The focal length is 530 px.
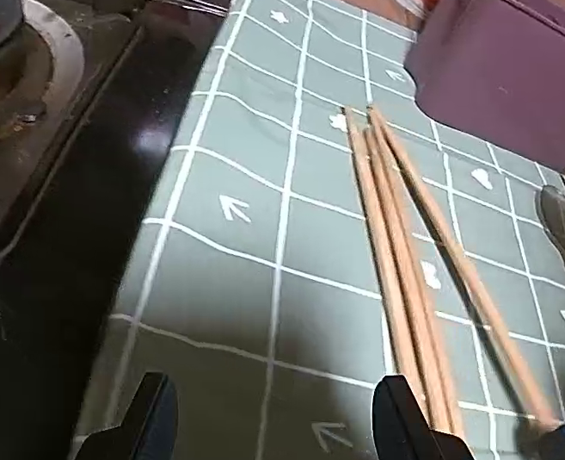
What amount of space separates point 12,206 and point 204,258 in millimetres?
77

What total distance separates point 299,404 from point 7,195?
13.2 cm

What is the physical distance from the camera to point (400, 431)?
0.309ft

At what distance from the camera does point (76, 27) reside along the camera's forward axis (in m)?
0.268

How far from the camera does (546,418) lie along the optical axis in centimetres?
21.2

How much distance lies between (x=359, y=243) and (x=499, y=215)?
0.379ft

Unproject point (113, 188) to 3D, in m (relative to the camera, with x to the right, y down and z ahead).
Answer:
(-0.070, -0.018, 0.212)

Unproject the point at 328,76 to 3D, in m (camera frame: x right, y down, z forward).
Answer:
(0.031, -0.103, 0.345)

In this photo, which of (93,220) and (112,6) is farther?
(112,6)

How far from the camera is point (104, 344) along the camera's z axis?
0.165 metres

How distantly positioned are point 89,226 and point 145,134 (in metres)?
0.063

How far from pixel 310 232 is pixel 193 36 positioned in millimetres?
157

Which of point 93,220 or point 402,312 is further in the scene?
point 402,312

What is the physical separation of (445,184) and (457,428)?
15.9cm

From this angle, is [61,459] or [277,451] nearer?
[61,459]

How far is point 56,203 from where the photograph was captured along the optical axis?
196mm

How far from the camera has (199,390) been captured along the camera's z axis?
16.8 centimetres

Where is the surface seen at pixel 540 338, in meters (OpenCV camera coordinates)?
(0.135, 0.056, 0.249)

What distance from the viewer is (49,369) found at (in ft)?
0.501

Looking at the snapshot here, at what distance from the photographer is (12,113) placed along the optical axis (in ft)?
0.705

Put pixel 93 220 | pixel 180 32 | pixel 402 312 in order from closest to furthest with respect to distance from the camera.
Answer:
pixel 93 220 < pixel 402 312 < pixel 180 32

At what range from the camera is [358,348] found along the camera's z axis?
0.206 m

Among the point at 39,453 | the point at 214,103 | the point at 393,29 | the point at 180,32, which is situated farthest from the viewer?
the point at 393,29
